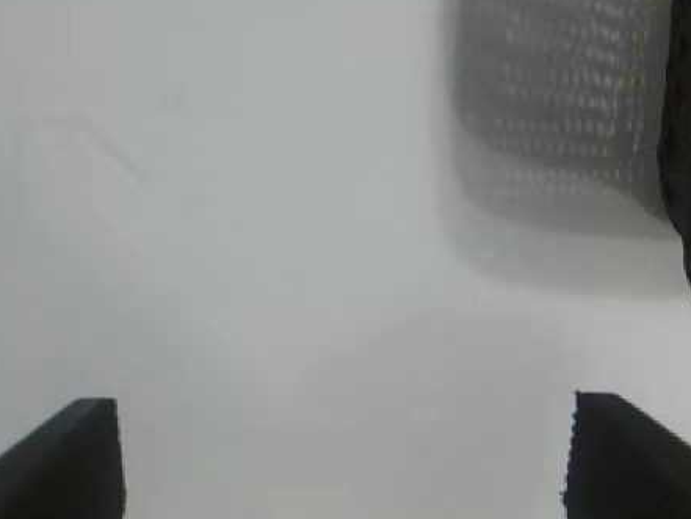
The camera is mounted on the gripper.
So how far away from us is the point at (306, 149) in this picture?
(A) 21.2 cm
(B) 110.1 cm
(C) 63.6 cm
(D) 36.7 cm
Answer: (D) 36.7 cm
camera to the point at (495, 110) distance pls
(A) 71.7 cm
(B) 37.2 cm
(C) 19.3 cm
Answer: (B) 37.2 cm
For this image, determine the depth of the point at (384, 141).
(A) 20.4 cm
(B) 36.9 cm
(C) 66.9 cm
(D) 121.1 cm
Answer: (B) 36.9 cm
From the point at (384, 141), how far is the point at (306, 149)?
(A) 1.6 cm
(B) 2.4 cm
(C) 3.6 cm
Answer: (C) 3.6 cm
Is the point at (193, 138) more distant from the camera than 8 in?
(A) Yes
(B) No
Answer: (A) Yes
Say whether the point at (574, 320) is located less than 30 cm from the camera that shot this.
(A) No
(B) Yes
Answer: (A) No
